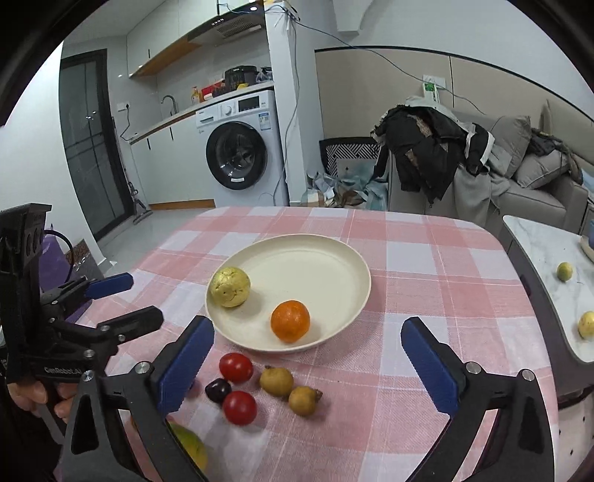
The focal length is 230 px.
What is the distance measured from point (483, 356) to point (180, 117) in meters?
1.995

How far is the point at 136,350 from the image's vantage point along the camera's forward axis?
0.205m

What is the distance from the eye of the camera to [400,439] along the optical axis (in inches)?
4.73

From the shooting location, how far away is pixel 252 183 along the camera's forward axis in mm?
1343

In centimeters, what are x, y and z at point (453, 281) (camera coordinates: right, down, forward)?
(18.7, 3.3, 24.8)

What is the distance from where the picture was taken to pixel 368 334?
0.210 metres

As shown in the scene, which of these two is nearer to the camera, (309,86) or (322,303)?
(322,303)

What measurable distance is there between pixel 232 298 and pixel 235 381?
95 millimetres

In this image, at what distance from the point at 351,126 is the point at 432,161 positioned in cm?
94.0

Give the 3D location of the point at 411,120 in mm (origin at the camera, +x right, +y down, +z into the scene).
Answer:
(454, -592, 785)

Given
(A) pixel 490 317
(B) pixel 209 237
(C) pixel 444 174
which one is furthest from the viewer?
(C) pixel 444 174

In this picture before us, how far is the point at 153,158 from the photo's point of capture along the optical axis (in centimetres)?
158.3

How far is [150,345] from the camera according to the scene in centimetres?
21.3

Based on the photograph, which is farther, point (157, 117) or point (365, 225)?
point (157, 117)

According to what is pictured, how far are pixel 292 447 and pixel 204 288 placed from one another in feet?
0.775

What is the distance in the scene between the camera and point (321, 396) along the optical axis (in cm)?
15.4

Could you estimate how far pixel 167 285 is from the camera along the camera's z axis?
306mm

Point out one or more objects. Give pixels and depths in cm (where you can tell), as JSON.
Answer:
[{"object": "dark plum", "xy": [218, 390], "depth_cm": 15.4}, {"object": "green-yellow fruit", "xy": [229, 282], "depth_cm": 23.3}, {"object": "orange", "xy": [290, 321], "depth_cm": 19.3}, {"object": "cream plate", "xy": [319, 260], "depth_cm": 30.5}, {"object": "marble side table", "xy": [546, 274]}]
